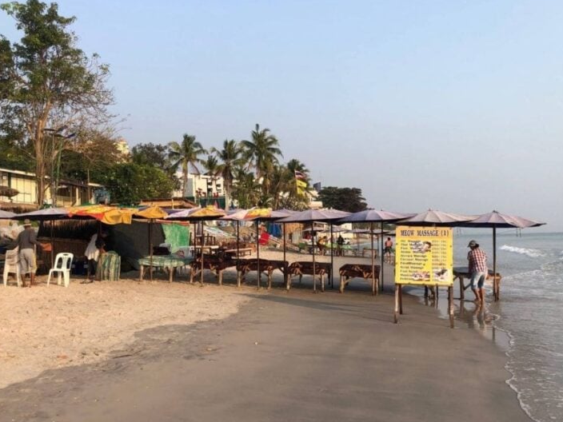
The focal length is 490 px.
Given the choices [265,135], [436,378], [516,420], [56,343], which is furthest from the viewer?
[265,135]

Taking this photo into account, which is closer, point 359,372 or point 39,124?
point 359,372

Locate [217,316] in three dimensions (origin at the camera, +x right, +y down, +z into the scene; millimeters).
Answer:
(-1312, 2157, 9971)

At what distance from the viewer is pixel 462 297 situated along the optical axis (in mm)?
13324

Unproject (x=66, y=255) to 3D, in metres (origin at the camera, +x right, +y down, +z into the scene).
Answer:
(-6.12, 1.27, 13.89)

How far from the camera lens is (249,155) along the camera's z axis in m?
56.5

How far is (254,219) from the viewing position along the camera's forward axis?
15146mm

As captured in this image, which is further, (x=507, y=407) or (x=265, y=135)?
(x=265, y=135)

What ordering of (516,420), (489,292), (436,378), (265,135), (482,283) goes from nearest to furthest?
(516,420) → (436,378) → (482,283) → (489,292) → (265,135)

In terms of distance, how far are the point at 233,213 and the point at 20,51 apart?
61.3 feet

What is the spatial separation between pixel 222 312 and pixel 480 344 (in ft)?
16.7

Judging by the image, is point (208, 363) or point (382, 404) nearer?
point (382, 404)

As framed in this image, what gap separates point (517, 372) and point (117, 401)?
204 inches

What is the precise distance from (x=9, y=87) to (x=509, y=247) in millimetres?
63350

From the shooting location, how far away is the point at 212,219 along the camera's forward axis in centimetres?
1511

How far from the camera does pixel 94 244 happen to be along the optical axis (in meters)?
15.9

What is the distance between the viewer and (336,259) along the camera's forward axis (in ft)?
108

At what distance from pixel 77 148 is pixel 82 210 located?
17112mm

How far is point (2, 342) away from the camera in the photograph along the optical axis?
720cm

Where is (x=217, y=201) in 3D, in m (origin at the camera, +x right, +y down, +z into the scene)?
(-7.73, -1.11, 59.73)

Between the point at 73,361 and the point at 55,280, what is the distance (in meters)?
9.45

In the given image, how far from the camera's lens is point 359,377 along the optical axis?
19.5 ft

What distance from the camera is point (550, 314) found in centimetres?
1205
